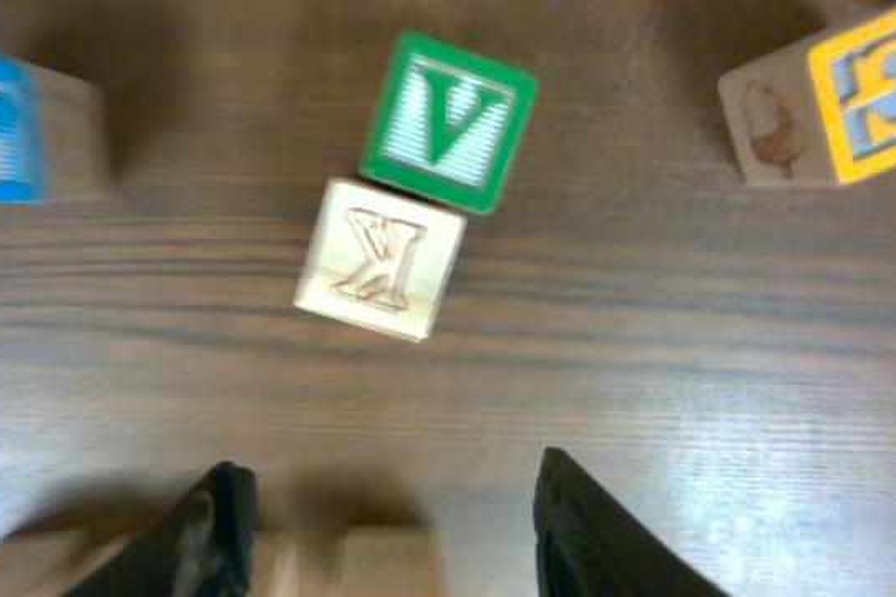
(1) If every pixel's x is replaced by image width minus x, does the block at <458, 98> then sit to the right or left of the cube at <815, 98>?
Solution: right
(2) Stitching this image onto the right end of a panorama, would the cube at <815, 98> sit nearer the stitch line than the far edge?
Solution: no
